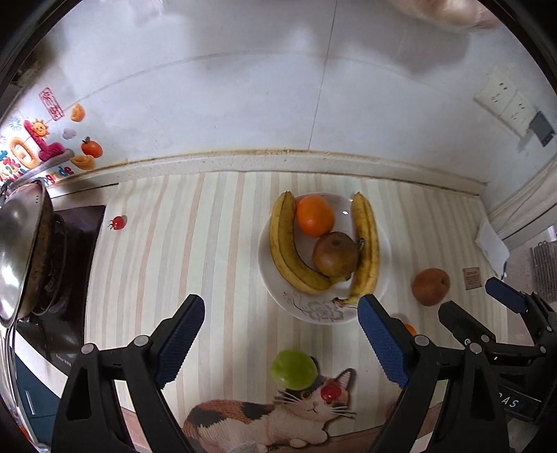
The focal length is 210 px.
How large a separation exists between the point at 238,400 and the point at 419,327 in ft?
1.055

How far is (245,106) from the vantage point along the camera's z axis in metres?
0.272

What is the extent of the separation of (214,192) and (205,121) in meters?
0.132

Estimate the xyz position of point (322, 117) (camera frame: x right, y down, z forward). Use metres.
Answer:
(0.067, -0.186, 0.292)

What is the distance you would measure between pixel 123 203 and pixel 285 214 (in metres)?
0.346

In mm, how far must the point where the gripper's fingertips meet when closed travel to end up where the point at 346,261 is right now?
165

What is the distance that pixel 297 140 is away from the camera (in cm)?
34.3

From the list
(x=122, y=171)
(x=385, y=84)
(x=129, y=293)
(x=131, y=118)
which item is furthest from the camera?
(x=122, y=171)

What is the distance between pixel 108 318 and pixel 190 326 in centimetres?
34.1

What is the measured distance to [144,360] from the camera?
5.8 cm

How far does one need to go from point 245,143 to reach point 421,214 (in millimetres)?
380

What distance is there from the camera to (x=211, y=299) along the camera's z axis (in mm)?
304

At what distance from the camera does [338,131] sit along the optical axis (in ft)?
1.041

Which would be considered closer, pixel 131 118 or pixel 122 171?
pixel 131 118

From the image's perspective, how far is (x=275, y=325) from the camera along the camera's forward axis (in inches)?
11.58

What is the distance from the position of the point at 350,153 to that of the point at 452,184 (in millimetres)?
308

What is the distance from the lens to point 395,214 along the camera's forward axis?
14.77 inches

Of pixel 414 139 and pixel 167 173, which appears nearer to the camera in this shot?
pixel 414 139

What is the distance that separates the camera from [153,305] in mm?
293

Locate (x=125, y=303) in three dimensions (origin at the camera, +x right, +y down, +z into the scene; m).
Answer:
(-0.270, 0.116, 0.288)

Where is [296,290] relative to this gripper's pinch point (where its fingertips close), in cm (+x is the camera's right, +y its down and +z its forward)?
(2.4, 4.4, 17.6)

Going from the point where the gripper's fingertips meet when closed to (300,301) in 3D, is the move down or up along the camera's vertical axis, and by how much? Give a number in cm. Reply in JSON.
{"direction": "down", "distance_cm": 5.8}

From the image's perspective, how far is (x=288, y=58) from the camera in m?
0.197

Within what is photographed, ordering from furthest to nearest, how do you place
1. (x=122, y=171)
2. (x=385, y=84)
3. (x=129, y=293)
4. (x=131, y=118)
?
(x=122, y=171) → (x=129, y=293) → (x=131, y=118) → (x=385, y=84)

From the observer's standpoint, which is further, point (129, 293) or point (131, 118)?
point (129, 293)

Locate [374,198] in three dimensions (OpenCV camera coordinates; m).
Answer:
(0.185, -0.076, 0.386)

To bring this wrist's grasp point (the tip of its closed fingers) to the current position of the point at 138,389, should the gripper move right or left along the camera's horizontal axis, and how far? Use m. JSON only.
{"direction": "left", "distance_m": 0.045}
